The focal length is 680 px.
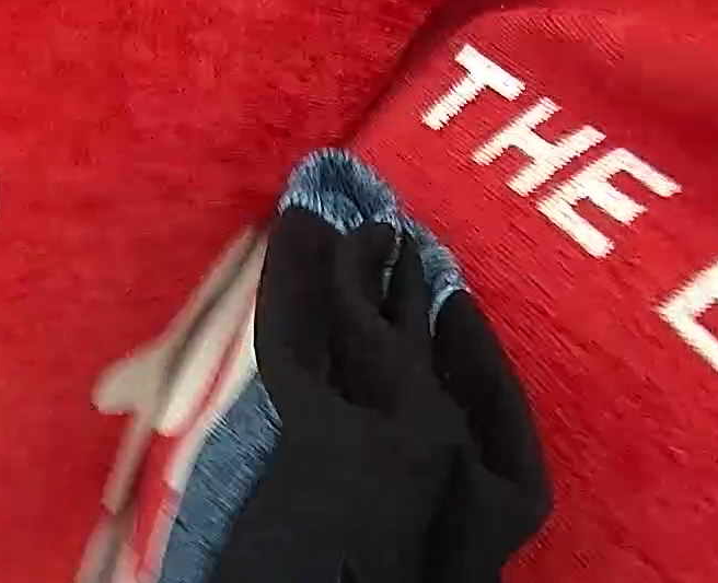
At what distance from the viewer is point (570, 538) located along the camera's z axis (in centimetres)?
16.2

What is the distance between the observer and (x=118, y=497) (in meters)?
0.338

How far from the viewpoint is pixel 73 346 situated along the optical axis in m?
0.277

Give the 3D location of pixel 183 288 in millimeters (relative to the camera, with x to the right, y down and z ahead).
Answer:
(-76, -2, 287)

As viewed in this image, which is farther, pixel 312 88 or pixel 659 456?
pixel 312 88

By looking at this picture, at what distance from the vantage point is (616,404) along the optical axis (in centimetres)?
16.7

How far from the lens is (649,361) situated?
165 mm

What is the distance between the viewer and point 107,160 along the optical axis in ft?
0.789

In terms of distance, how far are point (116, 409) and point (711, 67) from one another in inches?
11.11

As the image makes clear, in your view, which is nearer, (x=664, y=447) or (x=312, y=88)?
(x=664, y=447)

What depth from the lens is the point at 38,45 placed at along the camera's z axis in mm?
215

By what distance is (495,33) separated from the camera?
23.6cm

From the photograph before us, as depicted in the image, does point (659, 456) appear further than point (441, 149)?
No

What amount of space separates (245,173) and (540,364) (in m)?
0.140

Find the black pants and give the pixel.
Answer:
(389,368)

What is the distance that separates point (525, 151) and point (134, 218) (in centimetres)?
14.9

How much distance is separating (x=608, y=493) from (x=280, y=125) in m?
0.177

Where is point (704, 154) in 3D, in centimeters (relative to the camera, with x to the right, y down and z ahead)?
(9.8, -4.2, 17.4)
